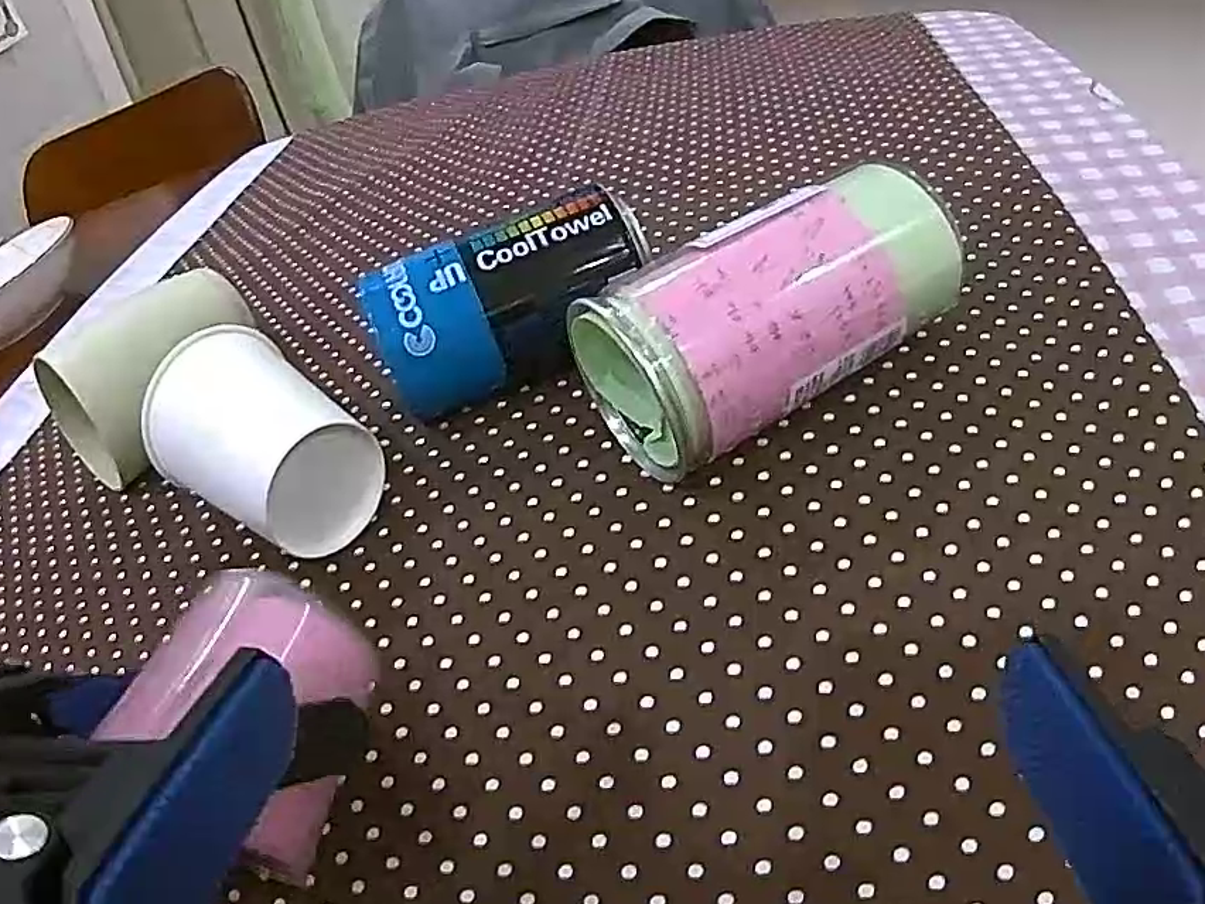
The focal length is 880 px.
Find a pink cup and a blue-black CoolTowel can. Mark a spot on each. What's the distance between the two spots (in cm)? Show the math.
Pink cup: pixel (262, 613), depth ~ 18.1 cm
Blue-black CoolTowel can: pixel (467, 319), depth ~ 32.0 cm
Offset in the image plane ~ 8.2 cm
Depth offset = 32.0 - 18.1 = 13.9 cm
Total distance = sqrt(offset in the image plane**2 + depth offset**2) = sqrt(8.2**2 + 13.9**2) = 16.1 cm
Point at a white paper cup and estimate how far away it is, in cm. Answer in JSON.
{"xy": [238, 427], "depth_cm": 28.2}
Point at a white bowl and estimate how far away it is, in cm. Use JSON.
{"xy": [10, 286], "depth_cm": 55.5}
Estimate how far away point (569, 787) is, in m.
0.21
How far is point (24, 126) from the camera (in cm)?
115.7
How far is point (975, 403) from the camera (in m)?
0.29
